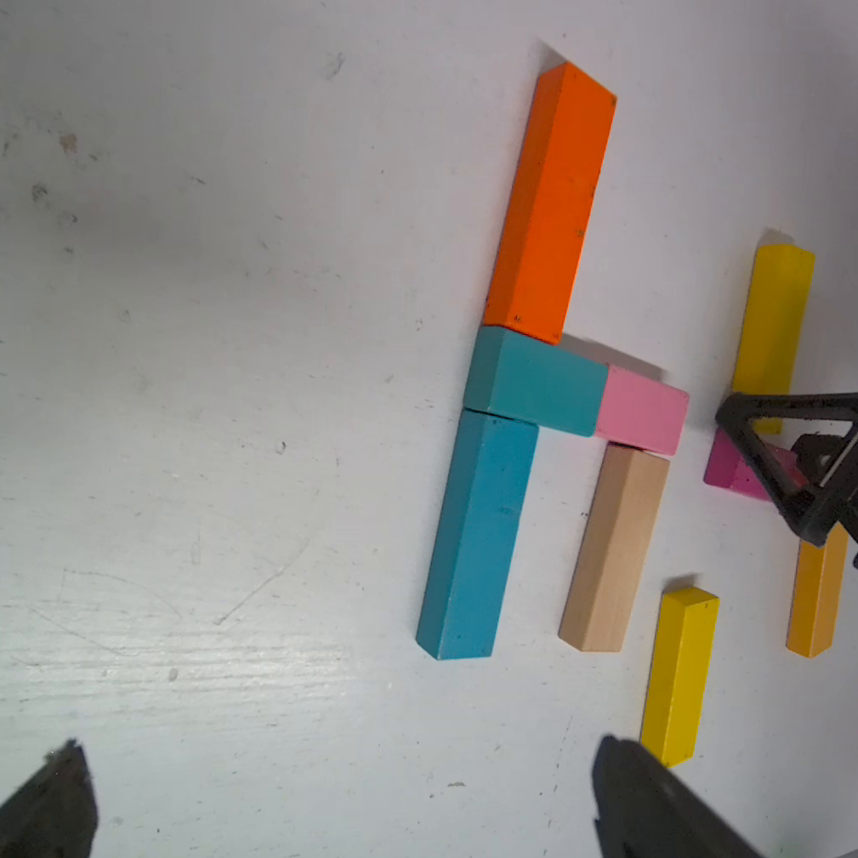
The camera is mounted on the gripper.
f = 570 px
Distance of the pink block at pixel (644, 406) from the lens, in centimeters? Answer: 25.1cm.
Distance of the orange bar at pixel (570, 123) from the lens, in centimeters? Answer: 20.5cm.
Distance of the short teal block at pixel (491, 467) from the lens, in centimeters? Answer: 21.6cm.
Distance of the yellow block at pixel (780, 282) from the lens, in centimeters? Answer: 29.1cm.
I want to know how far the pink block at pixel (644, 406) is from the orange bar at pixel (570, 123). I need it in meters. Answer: 0.115m.
